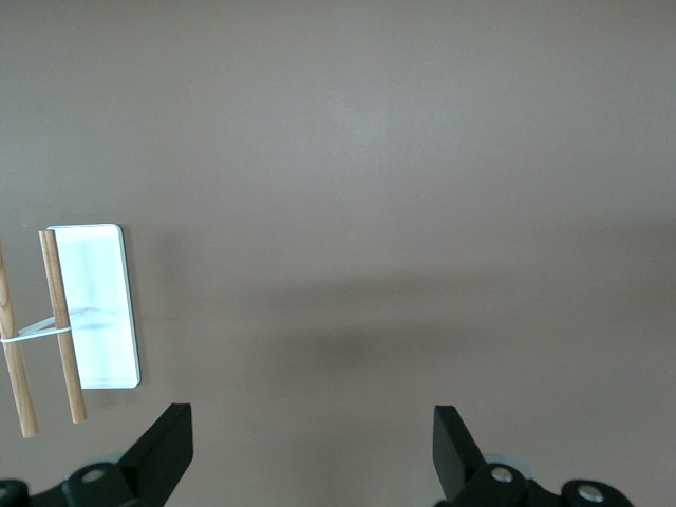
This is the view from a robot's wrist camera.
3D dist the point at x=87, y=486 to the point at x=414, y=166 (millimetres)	485
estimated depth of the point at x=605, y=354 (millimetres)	547
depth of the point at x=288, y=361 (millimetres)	579
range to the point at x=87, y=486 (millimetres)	99
